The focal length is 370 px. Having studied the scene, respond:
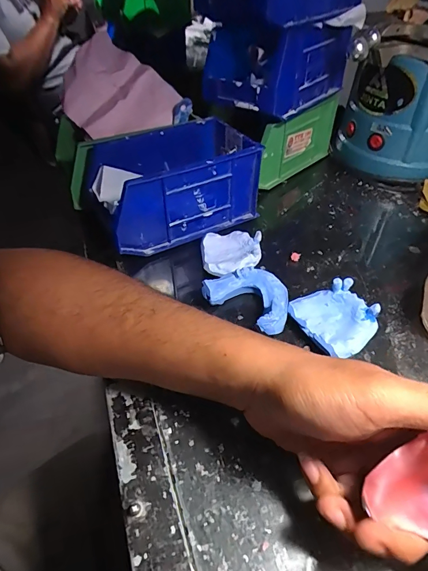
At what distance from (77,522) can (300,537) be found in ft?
1.235

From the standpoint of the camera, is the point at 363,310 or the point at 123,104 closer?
the point at 363,310

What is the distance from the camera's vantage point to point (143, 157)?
41.2 cm

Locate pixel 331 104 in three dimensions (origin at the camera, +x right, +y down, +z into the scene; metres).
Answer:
(0.155, -0.239, 0.489)

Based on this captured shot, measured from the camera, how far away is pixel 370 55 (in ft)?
1.311

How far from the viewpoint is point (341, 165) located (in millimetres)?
526

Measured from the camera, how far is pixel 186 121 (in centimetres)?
43.8

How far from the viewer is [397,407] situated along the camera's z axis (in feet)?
0.544

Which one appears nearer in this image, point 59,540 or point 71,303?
point 71,303

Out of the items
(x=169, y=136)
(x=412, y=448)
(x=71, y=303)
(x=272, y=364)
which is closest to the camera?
(x=412, y=448)

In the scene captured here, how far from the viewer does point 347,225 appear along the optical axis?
1.405ft

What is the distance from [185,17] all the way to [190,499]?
981 mm

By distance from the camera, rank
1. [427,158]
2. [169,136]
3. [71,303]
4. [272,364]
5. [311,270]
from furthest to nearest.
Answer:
[427,158] > [169,136] > [311,270] > [71,303] > [272,364]

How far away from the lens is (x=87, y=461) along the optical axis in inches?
19.79

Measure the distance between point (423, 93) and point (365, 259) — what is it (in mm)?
202

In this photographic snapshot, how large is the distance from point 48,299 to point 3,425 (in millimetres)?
1052

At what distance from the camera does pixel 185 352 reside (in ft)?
0.743

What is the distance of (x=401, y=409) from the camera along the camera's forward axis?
0.165 meters

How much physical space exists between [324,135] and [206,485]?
463 millimetres

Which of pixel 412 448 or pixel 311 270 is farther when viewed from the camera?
pixel 311 270

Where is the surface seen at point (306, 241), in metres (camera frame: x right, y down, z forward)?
(0.101, -0.048, 0.406)

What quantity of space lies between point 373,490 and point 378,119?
426 mm

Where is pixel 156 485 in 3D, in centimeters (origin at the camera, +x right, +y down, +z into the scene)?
(-3.6, 12.7, 23.6)
